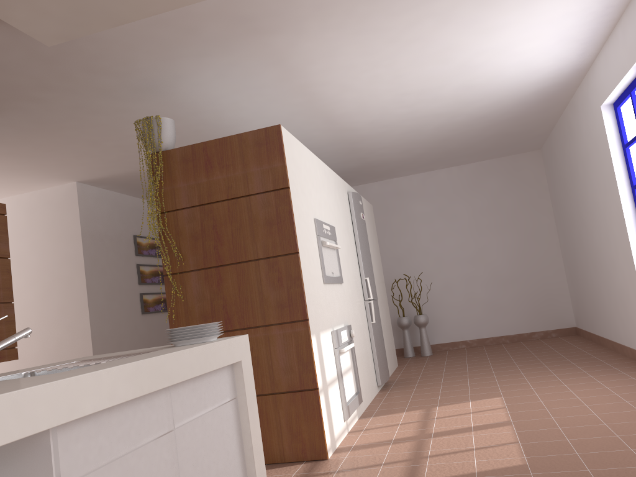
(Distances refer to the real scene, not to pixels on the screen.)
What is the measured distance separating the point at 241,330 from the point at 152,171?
3.80ft

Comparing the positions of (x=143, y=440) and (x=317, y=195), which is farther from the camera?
(x=317, y=195)

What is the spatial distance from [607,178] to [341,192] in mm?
2273

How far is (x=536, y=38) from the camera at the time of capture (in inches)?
153

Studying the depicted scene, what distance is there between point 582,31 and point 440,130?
2046 mm

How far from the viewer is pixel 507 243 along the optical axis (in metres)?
7.48

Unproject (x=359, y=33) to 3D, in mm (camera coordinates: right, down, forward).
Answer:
(261, -1274, 3428)

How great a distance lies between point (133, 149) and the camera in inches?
196

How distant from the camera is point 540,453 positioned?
8.90 ft

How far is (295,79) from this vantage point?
398 centimetres

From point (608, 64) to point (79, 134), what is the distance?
4.14 meters

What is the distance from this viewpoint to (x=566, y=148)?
599 centimetres

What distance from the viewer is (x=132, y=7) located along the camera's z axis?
255 centimetres

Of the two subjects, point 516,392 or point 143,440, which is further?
point 516,392

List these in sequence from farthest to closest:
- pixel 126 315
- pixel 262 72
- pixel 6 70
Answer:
pixel 126 315 → pixel 262 72 → pixel 6 70

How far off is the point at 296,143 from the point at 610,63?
2455 millimetres

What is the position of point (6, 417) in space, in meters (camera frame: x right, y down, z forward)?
(-0.63, 0.36, 1.11)

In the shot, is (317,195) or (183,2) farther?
(317,195)

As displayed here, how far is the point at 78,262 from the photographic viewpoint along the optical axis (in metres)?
5.65

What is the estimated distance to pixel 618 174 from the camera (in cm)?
445

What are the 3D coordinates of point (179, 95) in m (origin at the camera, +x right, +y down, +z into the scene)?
(-1.00, -1.03, 3.95)

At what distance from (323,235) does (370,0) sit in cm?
159

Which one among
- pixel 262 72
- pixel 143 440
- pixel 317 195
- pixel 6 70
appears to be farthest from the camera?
pixel 317 195
